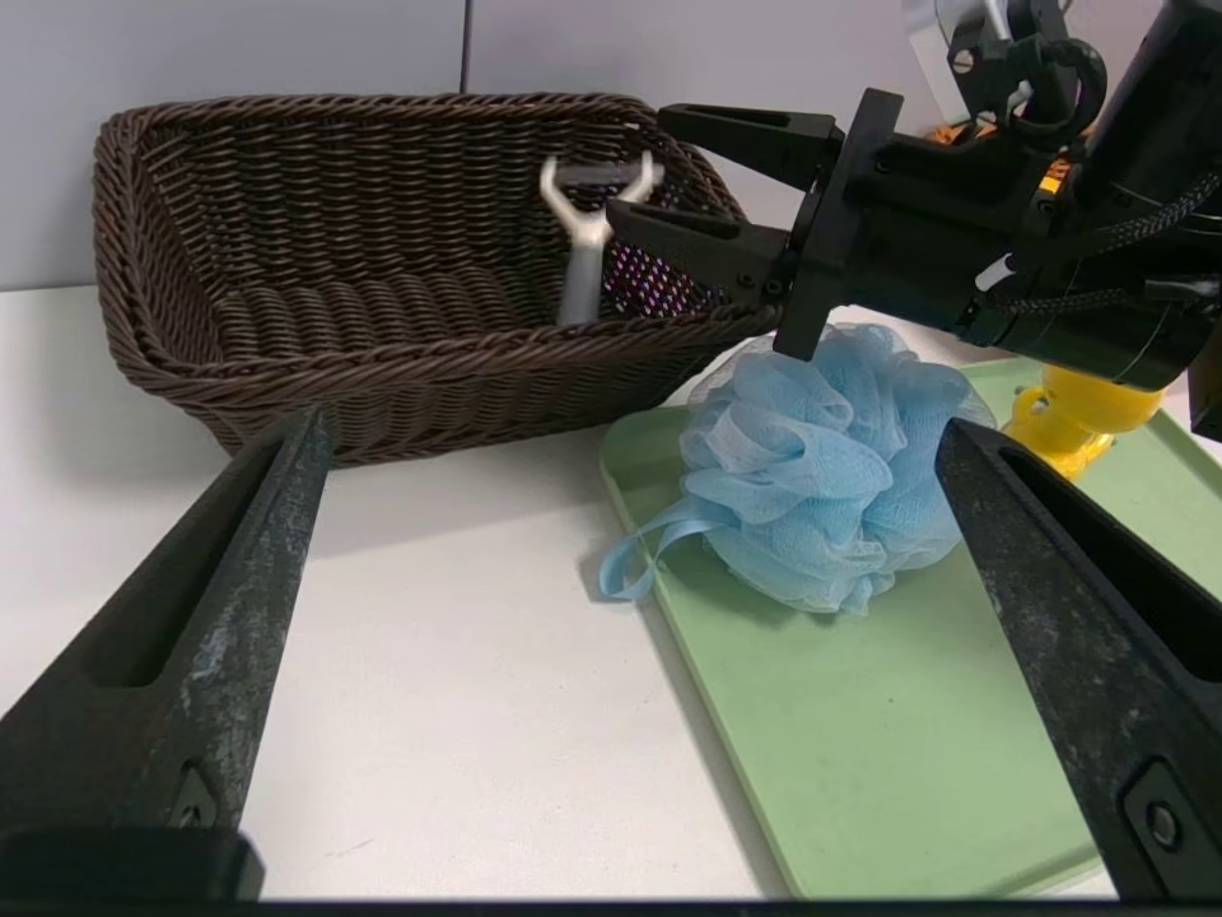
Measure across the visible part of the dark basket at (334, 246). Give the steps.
Physical size ≈ 19.1 cm
Opposite edges: (432, 96), (438, 452)
Size in the image = √((438 - 432)² + (452 - 96)²) = 356 px
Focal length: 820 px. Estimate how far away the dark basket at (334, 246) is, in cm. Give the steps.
Distance = focal length × physical size / size in the image = 820 × 19.1 / 356 = 44.0 cm
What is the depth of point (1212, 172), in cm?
23.4
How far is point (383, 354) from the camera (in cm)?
31.6
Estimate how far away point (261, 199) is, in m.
0.433
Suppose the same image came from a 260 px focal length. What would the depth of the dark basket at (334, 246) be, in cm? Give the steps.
Distance = focal length × physical size / size in the image = 260 × 19.1 / 356 = 13.9 cm
